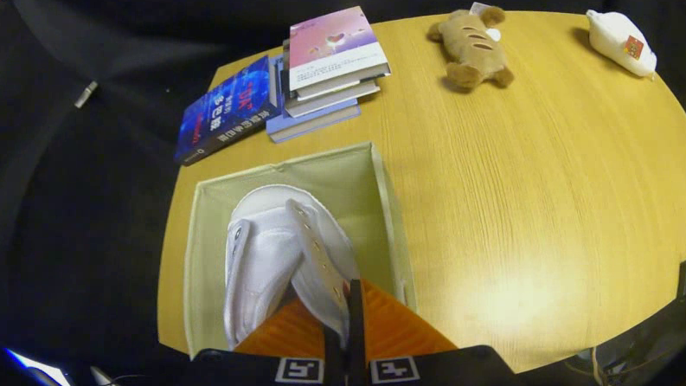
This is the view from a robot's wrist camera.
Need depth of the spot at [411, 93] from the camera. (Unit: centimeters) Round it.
45
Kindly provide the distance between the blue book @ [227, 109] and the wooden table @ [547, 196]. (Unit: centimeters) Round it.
56
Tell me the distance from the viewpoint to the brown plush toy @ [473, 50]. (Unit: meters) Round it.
0.37
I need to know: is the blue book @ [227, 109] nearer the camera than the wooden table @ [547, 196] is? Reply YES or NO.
NO.
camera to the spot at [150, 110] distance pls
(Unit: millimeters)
756
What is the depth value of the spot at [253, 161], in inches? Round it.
19
